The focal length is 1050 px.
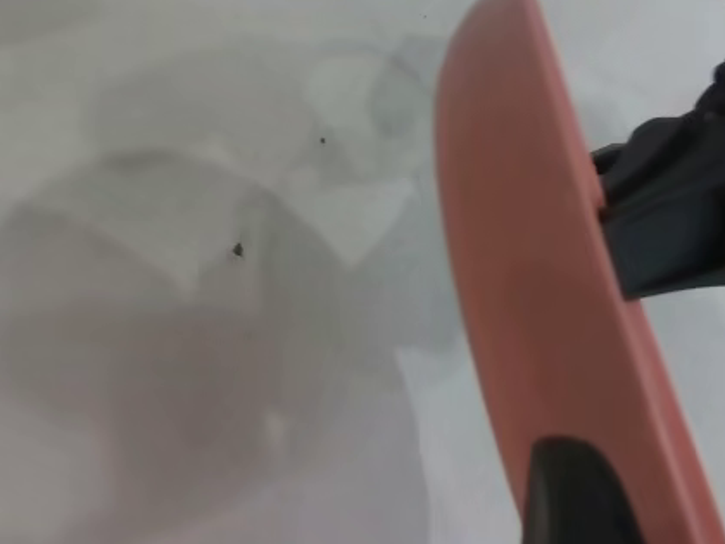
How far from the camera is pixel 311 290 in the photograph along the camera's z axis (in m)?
0.282

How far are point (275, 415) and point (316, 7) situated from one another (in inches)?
4.56

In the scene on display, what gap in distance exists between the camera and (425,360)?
0.304m

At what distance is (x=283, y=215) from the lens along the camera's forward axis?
0.918 feet

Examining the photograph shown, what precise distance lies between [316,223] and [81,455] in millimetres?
91

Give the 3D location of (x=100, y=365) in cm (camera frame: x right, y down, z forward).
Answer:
(-6.0, 2.1, 23.9)

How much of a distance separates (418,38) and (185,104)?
89mm

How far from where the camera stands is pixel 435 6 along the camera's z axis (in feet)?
1.087

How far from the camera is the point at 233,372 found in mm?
262

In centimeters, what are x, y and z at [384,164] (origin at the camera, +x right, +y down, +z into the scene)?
(0.6, -3.1, 30.6)

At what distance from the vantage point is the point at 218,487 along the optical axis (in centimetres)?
25.4

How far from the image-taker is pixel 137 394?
0.244 meters

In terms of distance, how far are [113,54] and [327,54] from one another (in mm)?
68

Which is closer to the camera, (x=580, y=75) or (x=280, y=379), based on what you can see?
(x=280, y=379)

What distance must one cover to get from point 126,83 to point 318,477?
0.363ft

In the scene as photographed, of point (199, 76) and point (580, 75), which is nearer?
point (199, 76)

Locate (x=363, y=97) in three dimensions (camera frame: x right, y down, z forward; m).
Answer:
(0.000, -0.050, 0.305)

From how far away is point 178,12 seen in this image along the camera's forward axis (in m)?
0.268

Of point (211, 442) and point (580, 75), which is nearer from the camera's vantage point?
point (211, 442)

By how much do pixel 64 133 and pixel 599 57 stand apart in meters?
0.212

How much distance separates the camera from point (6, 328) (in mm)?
227
